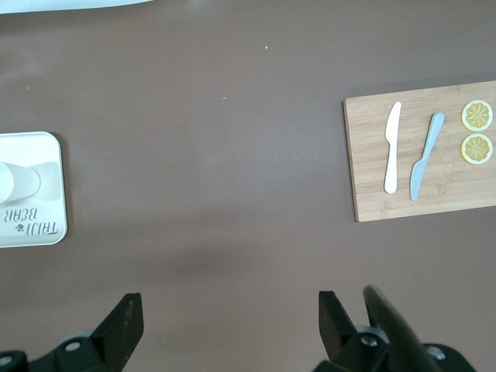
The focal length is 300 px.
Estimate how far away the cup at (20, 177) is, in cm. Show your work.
Actual size ≈ 5.8 cm
Opposite edges: (20, 166), (20, 198)
Size in pixels = 198 - 166 = 32 px
Depth = focal length * actual size / size in pixels = 300 * 5.8 / 32 = 54.4 cm
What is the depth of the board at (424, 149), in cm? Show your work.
Actual size ≈ 23.7 cm
Opposite edges: (418, 90), (432, 212)
Size in pixels = sqrt((432 - 418)^2 + (212 - 90)^2) = 123 px
Depth = focal length * actual size / size in pixels = 300 * 23.7 / 123 = 57.8 cm
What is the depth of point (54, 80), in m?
0.576
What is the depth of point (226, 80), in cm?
57.7
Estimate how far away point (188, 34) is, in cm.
57.5
